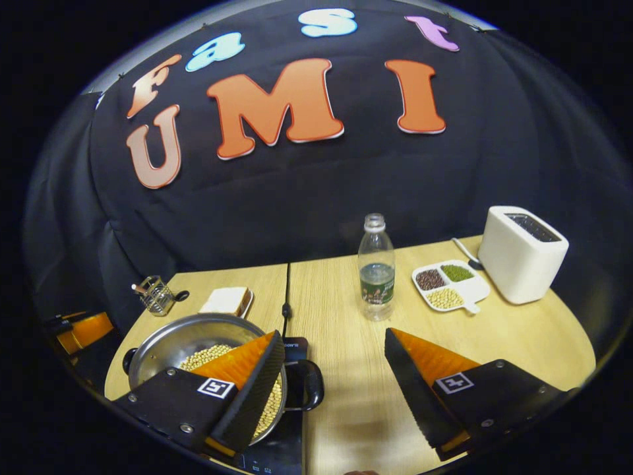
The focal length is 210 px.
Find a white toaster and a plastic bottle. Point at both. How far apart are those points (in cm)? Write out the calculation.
White toaster: pixel (508, 246), depth ≈ 30.8 cm
Plastic bottle: pixel (376, 258), depth ≈ 29.9 cm
Difference in the image plane ≈ 28.9 cm
Depth difference = 30.8 - 29.9 = 0.9 cm
Total distance = sqrt(difference in the image plane^2 + depth difference^2) = sqrt(28.9^2 + 0.9^2) = 28.9 cm
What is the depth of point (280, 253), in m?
0.658
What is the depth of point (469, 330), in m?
0.290
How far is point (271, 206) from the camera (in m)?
0.576
